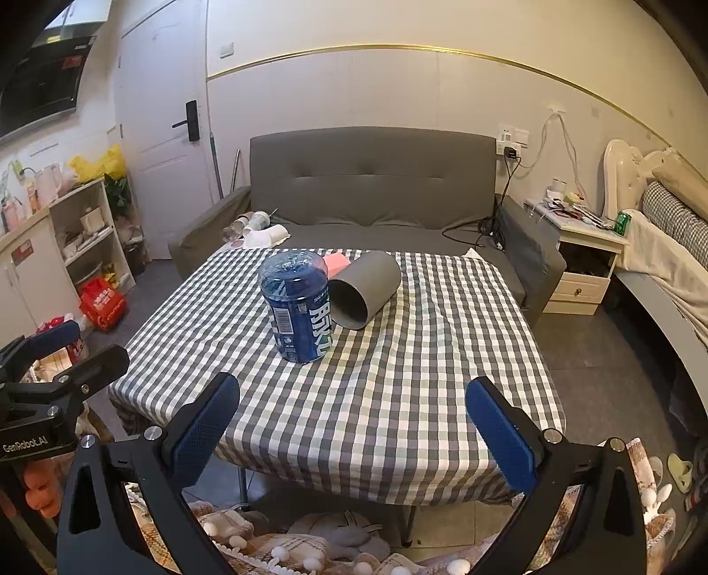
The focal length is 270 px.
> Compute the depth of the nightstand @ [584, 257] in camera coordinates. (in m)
0.994m.
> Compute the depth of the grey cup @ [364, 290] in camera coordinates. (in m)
0.309m.
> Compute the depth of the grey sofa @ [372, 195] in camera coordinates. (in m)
1.140m.
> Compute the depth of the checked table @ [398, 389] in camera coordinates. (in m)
0.264m.
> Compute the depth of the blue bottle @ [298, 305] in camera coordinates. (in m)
0.252m.
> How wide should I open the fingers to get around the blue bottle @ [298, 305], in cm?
6.0cm.
